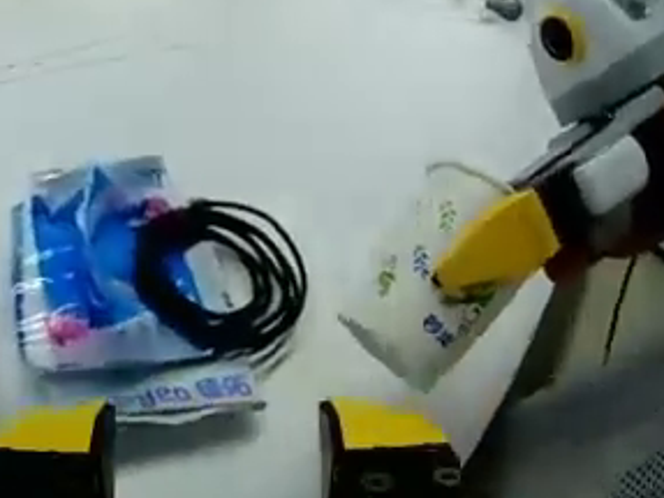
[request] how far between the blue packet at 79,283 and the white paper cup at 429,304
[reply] Somewhere around 18.7 cm.
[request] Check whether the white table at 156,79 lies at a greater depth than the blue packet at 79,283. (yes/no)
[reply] yes
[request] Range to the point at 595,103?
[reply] It's roughly 21.1 cm from the lens.
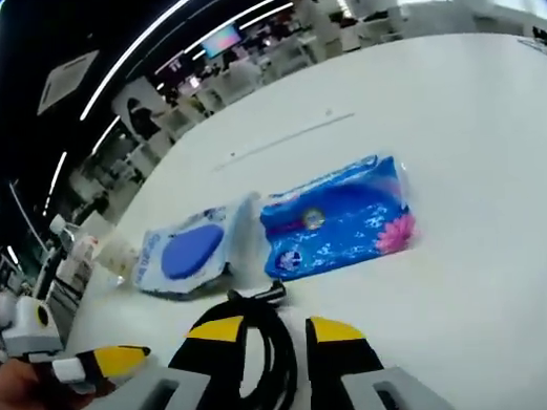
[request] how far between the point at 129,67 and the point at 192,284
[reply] Somewhere around 537.3 cm.
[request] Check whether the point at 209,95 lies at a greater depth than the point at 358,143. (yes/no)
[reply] yes
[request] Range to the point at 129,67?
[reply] It's roughly 338.4 cm from the lens.
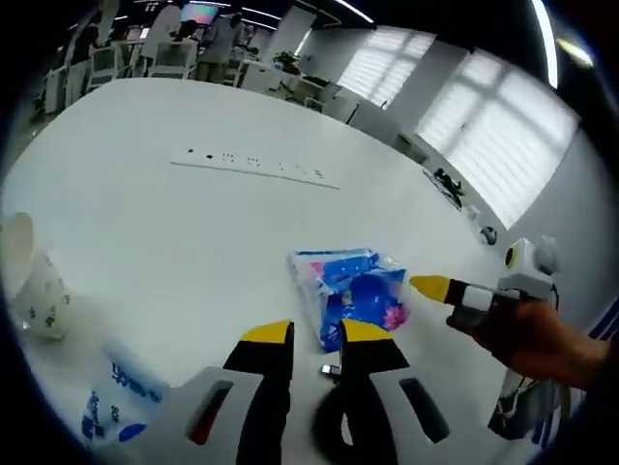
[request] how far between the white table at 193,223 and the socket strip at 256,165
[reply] Somewhere around 16.3 cm.
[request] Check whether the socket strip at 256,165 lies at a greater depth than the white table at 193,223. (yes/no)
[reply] yes
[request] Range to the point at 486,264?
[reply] It's roughly 66.6 cm from the lens.
